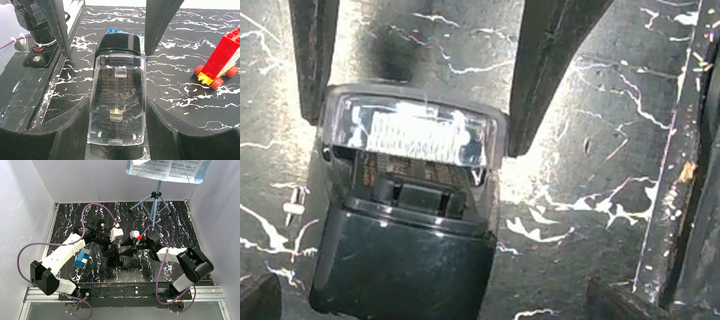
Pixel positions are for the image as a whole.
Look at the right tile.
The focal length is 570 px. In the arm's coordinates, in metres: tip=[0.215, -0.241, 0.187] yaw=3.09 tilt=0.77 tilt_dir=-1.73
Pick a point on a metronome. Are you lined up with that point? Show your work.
Metronome: at (407, 230)
Where the gripper would land if it went straight down: (431, 289)
Gap right in the picture ≈ -0.008 m
Gap up in the picture ≈ 0.019 m
Picture right, in the arm's axes = (cos(yaw), sin(yaw)) = (cos(3.09), sin(3.09)) = (-0.999, 0.052)
Picture up, in the arm's axes = (-sin(yaw), cos(yaw)) = (-0.052, -0.999)
Move = gap right * picture right + gap up * picture up = -0.008 * (-0.999, 0.052) + 0.019 * (-0.052, -0.999) = (0.007, -0.019) m
New position = tip + move = (0.215, -0.241) + (0.007, -0.019) = (0.222, -0.260) m
Length of the move = sqrt(0.007^2 + (-0.019)^2) = 0.02025 m
Lined up (within 0.02 m)? 0.02025 >= 0.02, so no
